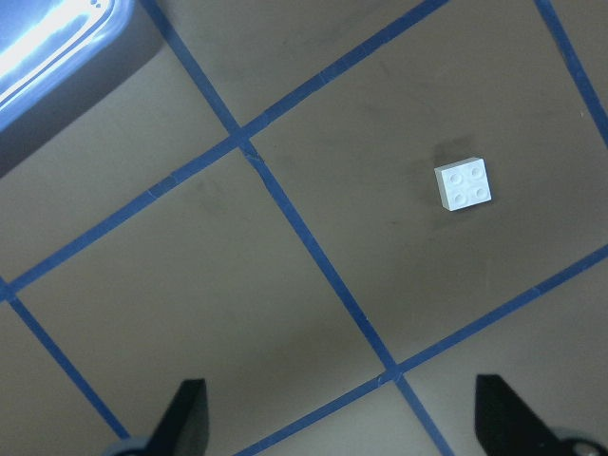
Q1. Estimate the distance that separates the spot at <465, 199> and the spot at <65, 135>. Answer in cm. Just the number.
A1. 31.0

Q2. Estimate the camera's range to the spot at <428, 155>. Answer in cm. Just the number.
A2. 34.1

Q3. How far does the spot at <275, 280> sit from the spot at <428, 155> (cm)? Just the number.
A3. 15.8

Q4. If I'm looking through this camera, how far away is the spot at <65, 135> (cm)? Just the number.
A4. 34.3

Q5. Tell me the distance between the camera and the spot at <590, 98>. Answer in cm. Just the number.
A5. 32.9

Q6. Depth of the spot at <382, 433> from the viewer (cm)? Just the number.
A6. 39.5

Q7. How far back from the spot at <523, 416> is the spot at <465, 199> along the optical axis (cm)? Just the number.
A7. 21.1

